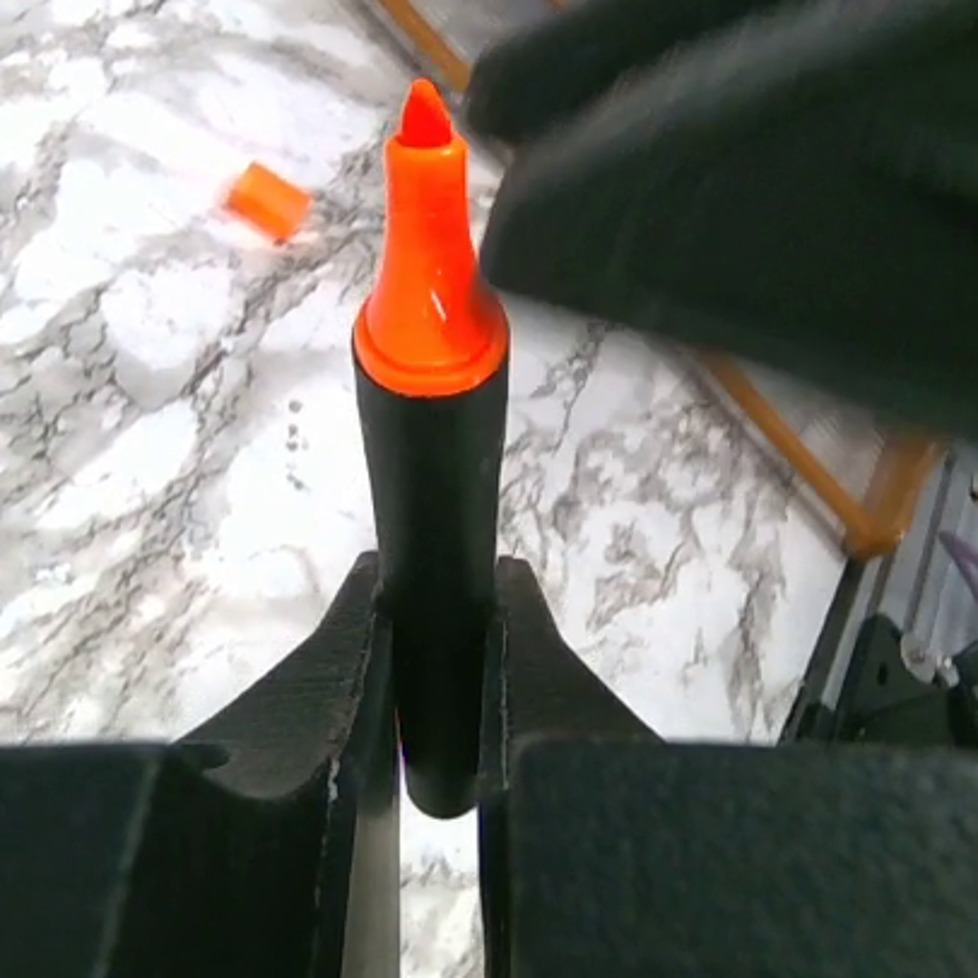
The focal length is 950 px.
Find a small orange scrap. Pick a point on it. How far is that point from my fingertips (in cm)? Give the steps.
Where the fingertips would meet: pixel (454, 579), depth ~ 14.9 cm
Small orange scrap: pixel (261, 196), depth ~ 42.0 cm
Forward = object depth - fingertip depth = 42.0 - 14.9 = 27.1 cm
Right of the fingertips ~ -9.8 cm
Down from the fingertips ~ -13.6 cm
Distance = sqrt(forward**2 + right**2 + down**2) = sqrt(27.1**2 + (-9.8)**2 + (-13.6)**2) = 31.9 cm
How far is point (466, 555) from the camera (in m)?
0.107
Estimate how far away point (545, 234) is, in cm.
8.5
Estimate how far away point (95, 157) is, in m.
0.392
